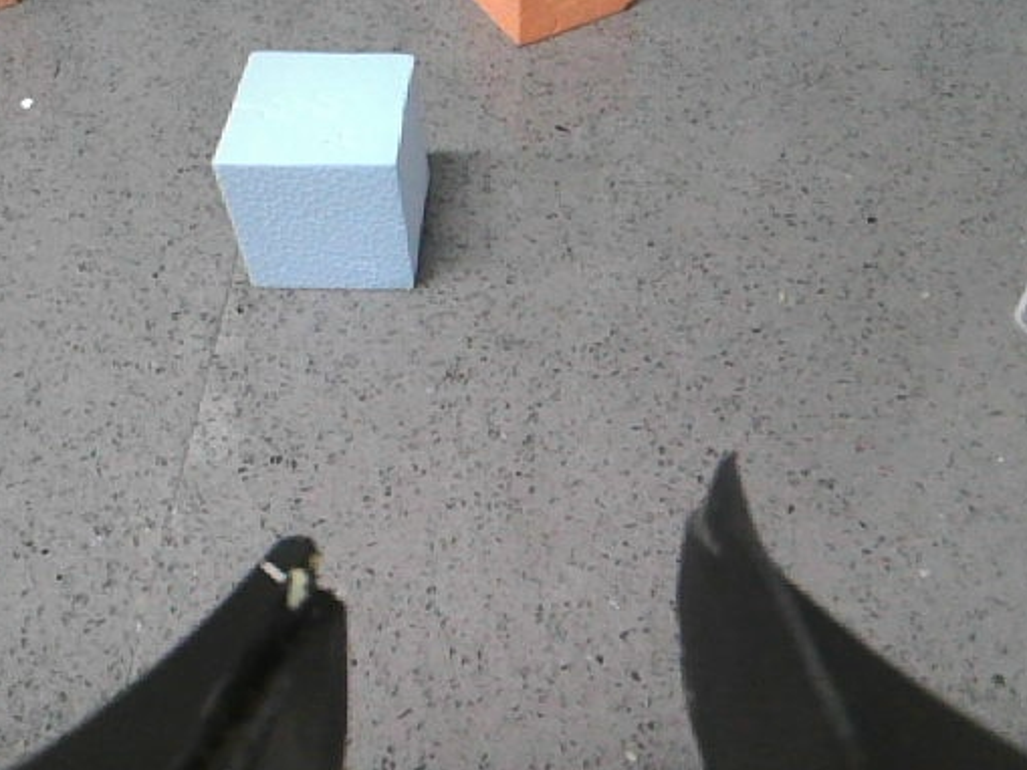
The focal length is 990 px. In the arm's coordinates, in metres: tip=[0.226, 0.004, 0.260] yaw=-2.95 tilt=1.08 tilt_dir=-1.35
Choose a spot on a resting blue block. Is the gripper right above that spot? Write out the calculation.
Resting blue block: pixel (321, 152)
Where the gripper would land: below the picture
Gap right in the picture ≈ -0.061 m
Gap up in the picture ≈ 0.201 m
Picture right, in the arm's axes = (cos(yaw), sin(yaw)) = (cos(-2.95), sin(-2.95)) = (-0.982, -0.190)
Picture up, in the arm's axes = (-sin(yaw), cos(yaw)) = (0.190, -0.982)
Move = gap right × picture right + gap up × picture up = -0.061 × (-0.982, -0.190) + 0.201 × (0.190, -0.982) = (0.098, -0.186) m
Target = tip + move = (0.226, 0.004) + (0.098, -0.186) = (0.324, -0.182) m
Distance to move = √(0.098² + (-0.186)²) = 0.210 m
Lined up (within 0.02 m)? 0.210 ≥ 0.02, so no
